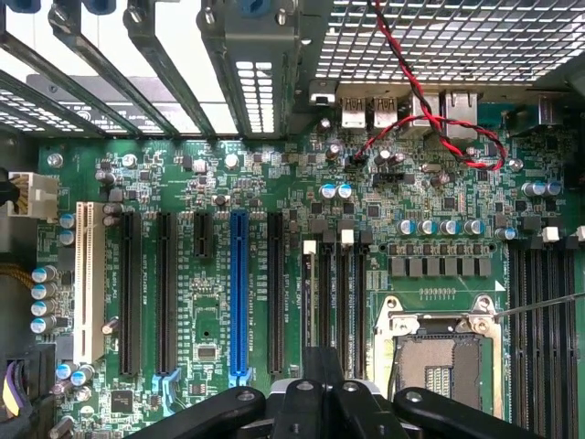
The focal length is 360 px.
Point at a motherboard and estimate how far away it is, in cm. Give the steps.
Pixel: (206, 260)
Endpoints: (44, 272), (574, 270)
Span in the image = √((574 − 44)² + (272 − 270)²) = 530 px
Real span ≈ 30.6 cm
Depth = focal length × real span ÷ span in the image = 360 × 30.6 ÷ 530 = 20.8 cm
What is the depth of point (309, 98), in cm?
18.8
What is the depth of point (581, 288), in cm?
21.8
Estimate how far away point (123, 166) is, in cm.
20.8
